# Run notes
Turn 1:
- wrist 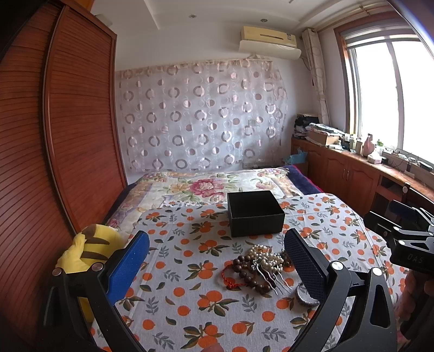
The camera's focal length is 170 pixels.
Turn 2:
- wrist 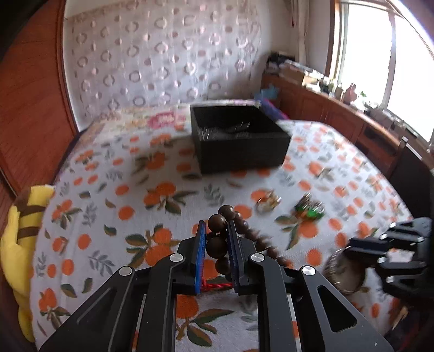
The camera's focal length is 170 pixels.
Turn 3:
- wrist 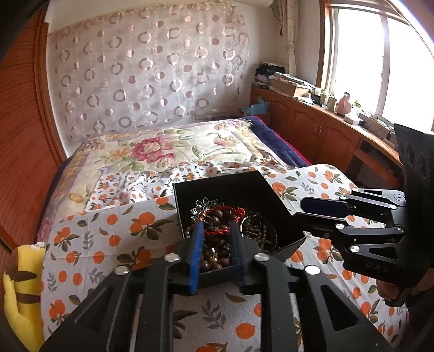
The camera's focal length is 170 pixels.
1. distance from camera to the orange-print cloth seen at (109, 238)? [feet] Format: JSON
{"result_ft": 0.7}
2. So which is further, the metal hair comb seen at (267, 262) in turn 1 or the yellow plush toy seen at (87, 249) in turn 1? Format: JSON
{"result": "yellow plush toy"}
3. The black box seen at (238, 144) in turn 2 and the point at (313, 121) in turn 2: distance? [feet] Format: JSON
{"result_ft": 5.1}
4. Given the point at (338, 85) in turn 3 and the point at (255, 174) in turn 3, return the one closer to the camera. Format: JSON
{"result": "point at (255, 174) in turn 3"}
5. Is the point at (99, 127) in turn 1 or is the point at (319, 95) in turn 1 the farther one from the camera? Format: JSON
{"result": "point at (319, 95) in turn 1"}
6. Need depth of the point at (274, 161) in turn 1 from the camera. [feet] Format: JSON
{"result_ft": 7.5}
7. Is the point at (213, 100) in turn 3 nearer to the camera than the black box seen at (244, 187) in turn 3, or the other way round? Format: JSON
{"result": "black box seen at (244, 187) in turn 3"}
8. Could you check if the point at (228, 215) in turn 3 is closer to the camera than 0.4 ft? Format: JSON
{"result": false}
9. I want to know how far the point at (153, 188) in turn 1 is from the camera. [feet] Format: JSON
{"result_ft": 4.1}
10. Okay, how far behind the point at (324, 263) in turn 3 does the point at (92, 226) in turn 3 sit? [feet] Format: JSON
{"result_ft": 0.1}
